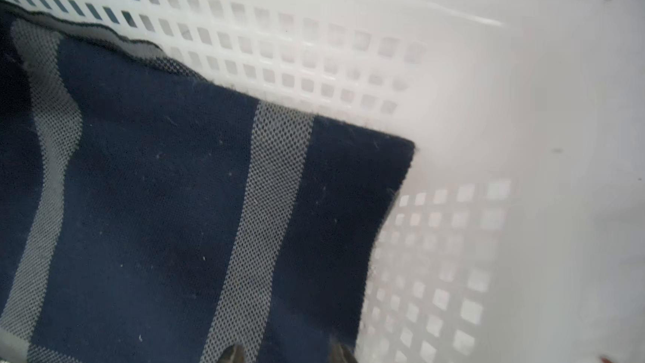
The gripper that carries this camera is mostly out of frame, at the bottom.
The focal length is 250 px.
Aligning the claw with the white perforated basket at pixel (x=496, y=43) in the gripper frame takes 69 millimeters right and 98 millimeters up.
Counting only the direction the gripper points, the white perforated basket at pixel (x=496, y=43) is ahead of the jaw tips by 38 millimeters.
